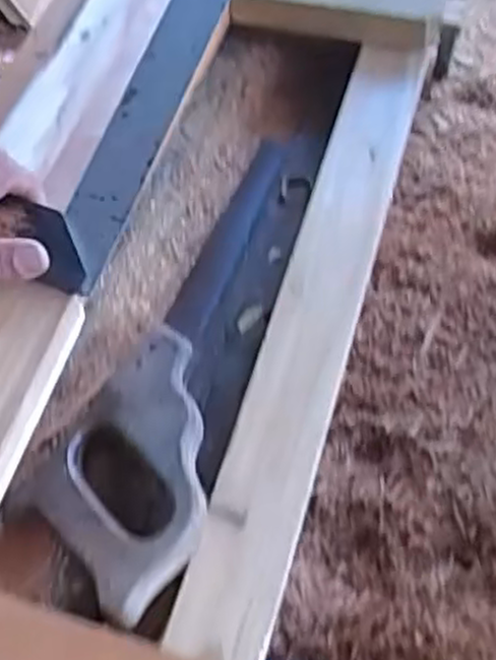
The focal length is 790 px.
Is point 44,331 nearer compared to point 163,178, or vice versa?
point 44,331

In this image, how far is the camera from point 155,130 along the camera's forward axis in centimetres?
46.3

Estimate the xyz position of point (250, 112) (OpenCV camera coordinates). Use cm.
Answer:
(0.2, -18.1, 64.0)

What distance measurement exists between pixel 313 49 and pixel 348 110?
0.327 ft

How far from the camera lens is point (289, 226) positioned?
58.1 centimetres

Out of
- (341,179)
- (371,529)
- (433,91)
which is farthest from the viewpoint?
(433,91)

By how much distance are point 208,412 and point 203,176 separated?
19.1 cm

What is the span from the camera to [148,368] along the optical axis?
49.9cm

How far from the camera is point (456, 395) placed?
87.1 centimetres

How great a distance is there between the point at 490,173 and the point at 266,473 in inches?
31.58

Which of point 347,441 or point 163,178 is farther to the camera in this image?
point 347,441

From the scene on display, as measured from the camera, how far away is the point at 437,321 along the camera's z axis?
94.1cm

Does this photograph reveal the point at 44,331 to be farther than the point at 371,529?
No

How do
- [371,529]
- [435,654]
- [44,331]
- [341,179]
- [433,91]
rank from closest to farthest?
[44,331] → [341,179] → [435,654] → [371,529] → [433,91]

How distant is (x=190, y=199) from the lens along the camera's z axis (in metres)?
0.592

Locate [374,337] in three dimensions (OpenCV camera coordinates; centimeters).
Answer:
(15.5, 0.7, 97.2)

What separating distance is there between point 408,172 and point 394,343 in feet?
0.980

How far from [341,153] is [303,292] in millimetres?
117

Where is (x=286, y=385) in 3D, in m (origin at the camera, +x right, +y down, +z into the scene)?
(0.023, 0.033, 0.491)

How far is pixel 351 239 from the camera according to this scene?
21.14 inches

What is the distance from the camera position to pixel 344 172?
1.830ft

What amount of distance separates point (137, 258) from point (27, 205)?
12.8 cm

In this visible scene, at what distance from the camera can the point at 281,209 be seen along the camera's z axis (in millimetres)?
585
